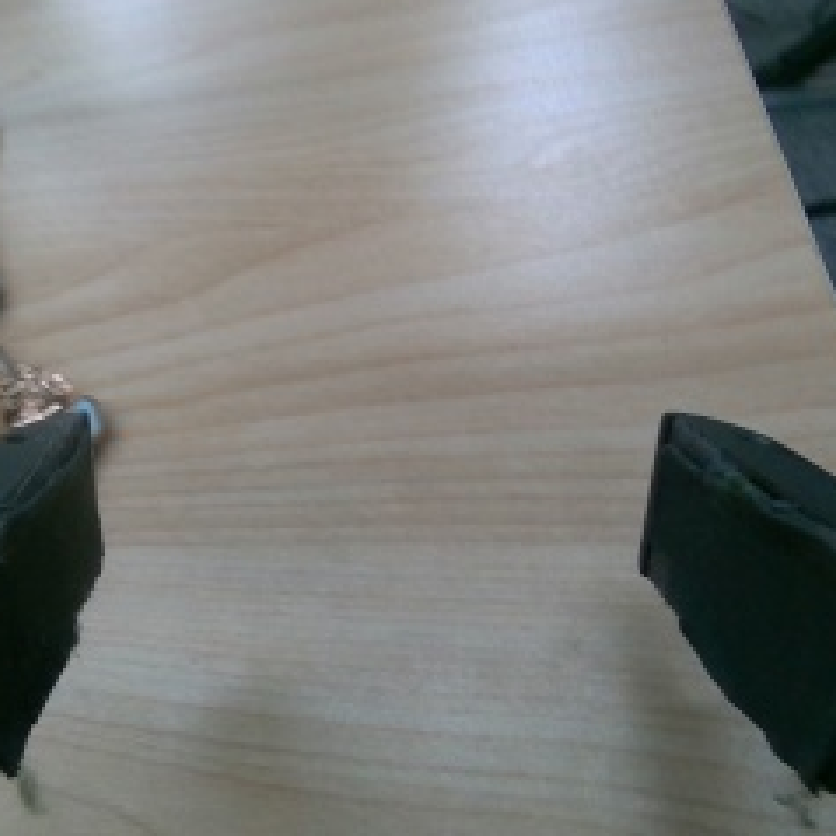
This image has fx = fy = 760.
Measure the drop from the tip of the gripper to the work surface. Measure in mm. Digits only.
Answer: 23
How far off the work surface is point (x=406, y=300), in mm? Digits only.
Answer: 0
